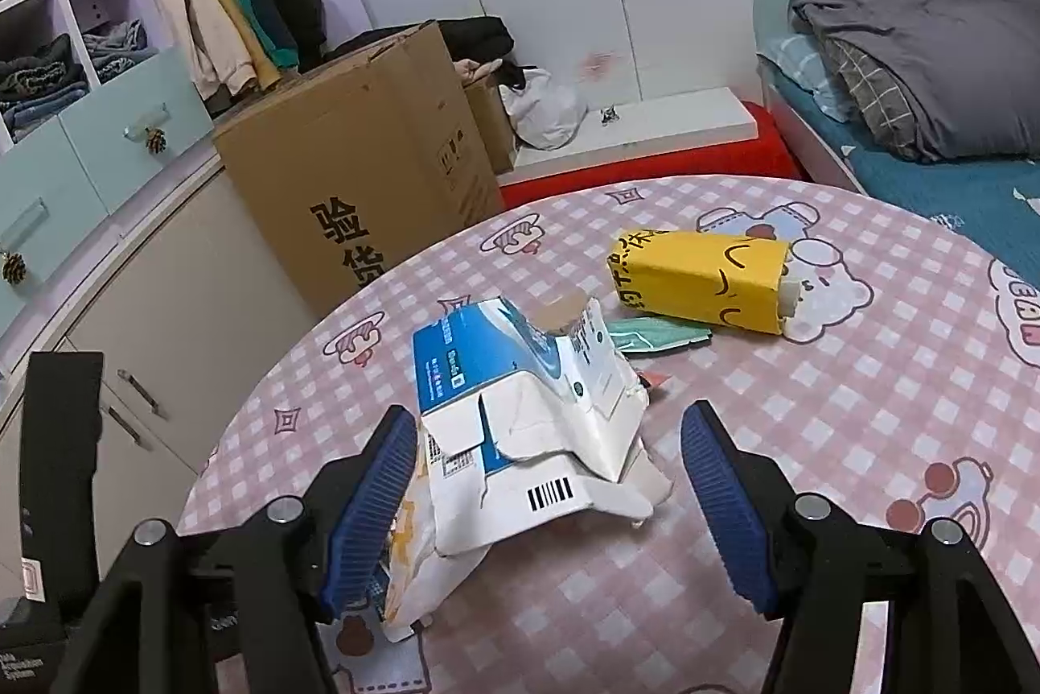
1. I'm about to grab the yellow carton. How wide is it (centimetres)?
approximately 4.4 cm
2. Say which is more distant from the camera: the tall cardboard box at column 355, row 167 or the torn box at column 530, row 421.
the tall cardboard box
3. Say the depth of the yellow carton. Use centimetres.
approximately 22.0 cm
